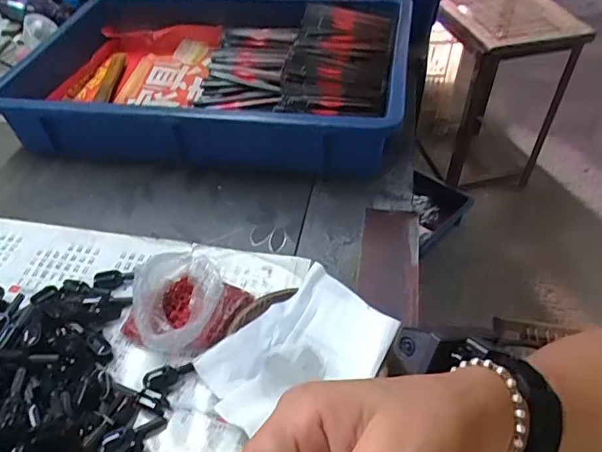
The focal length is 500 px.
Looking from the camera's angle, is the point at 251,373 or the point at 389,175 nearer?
the point at 251,373

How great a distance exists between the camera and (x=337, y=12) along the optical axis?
644mm

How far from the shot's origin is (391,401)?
0.210 m

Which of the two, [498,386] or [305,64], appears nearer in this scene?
[498,386]

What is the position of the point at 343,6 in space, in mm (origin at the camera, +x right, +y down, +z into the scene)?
(55, -283, 645)

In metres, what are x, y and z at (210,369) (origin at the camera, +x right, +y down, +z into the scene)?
(-0.062, 0.098, 0.335)

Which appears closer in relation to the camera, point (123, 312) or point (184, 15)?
point (123, 312)

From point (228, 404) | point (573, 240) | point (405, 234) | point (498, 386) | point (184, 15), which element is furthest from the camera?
point (573, 240)

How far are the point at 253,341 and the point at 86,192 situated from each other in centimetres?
26.6

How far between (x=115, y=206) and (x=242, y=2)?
0.378m

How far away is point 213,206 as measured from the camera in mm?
490

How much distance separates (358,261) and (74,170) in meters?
0.328

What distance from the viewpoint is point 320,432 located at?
7.85 inches

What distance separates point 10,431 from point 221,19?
2.076 ft

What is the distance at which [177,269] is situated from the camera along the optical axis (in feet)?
1.282

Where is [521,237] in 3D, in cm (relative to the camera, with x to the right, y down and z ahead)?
(54.7, 2.9, 127.0)

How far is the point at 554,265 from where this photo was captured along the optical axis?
122.5 centimetres

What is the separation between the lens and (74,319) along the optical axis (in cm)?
37.9

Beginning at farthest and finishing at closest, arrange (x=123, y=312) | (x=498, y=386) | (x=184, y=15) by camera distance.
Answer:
(x=184, y=15) → (x=123, y=312) → (x=498, y=386)

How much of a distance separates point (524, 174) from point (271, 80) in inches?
39.51

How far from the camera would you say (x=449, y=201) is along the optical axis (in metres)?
1.365

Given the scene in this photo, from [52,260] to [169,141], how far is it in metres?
0.158

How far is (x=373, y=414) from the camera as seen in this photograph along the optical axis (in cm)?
20.3
